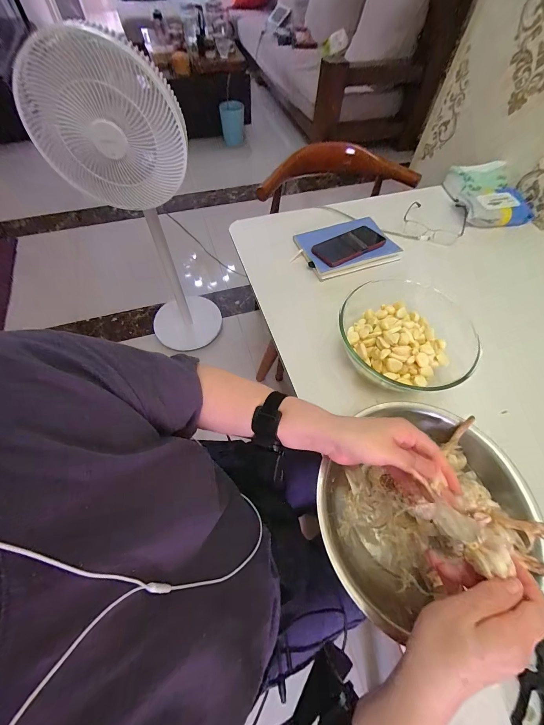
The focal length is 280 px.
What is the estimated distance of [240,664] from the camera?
29.1 cm

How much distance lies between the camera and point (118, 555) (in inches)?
8.15

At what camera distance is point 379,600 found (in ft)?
1.10

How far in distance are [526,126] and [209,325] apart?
129.3cm

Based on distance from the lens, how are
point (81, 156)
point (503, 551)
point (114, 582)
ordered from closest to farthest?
1. point (114, 582)
2. point (503, 551)
3. point (81, 156)

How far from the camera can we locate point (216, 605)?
0.971 ft

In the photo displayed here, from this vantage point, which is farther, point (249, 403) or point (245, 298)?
point (245, 298)

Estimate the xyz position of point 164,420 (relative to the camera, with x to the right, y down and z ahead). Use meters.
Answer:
(-0.119, 0.064, 0.315)

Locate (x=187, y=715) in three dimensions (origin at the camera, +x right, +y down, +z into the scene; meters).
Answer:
(-0.063, 0.264, 0.213)

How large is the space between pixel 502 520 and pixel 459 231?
24.75 inches

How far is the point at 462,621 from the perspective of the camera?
24.1cm

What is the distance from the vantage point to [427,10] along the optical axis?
1.72 m

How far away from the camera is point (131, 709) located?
0.18 metres

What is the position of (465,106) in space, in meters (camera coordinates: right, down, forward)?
(0.558, -0.739, 0.821)

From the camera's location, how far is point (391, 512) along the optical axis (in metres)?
0.39

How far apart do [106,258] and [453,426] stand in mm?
1959

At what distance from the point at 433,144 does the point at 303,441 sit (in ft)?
3.65

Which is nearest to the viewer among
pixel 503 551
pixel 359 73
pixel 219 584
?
pixel 503 551

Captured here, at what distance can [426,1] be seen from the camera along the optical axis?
5.486 feet

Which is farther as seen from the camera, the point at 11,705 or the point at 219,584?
the point at 219,584

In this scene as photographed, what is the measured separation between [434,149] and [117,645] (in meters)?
1.32

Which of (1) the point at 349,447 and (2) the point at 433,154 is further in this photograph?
(2) the point at 433,154

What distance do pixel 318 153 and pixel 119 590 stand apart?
116.6 centimetres
